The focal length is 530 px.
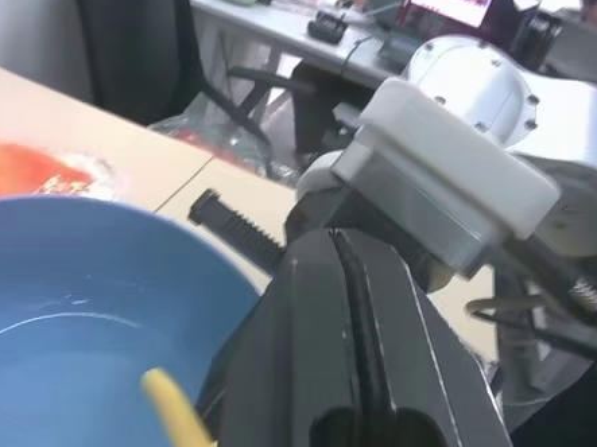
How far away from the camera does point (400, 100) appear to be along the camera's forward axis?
127 millimetres

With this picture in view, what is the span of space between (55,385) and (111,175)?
16.89 inches

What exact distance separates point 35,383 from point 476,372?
0.185m

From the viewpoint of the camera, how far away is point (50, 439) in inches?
7.27

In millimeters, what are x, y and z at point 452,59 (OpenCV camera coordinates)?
(43, -46, 148)

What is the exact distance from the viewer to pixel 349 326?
0.067 meters

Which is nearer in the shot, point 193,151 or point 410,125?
point 410,125

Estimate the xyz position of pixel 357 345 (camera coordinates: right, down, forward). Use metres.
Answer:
(0.007, 0.015, 0.065)

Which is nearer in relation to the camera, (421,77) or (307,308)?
(307,308)

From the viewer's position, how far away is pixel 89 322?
0.726 feet

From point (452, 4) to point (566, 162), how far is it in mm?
1601

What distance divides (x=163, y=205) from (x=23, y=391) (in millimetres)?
444

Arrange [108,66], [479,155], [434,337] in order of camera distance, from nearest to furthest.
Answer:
[434,337]
[479,155]
[108,66]

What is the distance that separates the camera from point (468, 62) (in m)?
0.148

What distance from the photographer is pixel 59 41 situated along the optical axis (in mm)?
902

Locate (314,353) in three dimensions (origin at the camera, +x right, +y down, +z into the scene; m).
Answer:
(0.002, 0.015, 0.062)

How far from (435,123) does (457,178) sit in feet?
0.046

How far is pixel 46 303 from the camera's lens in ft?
0.709

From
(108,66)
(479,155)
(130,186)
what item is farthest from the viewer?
(108,66)

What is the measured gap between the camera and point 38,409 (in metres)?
0.191

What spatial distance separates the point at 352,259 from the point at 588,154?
11.9 centimetres

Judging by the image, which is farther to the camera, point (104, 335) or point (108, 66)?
point (108, 66)

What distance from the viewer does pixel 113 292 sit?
225 millimetres
